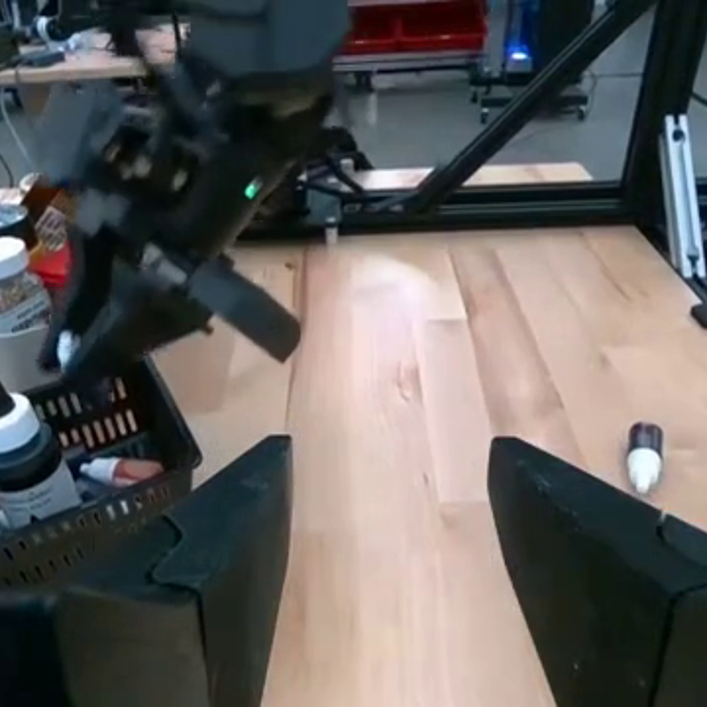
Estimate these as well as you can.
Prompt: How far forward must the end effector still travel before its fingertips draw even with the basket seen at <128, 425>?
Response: 270 mm.

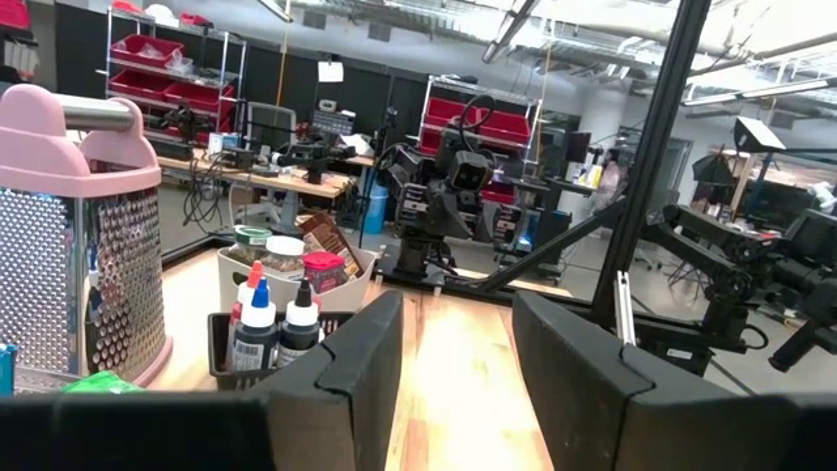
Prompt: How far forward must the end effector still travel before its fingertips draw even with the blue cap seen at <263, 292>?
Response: 230 mm.

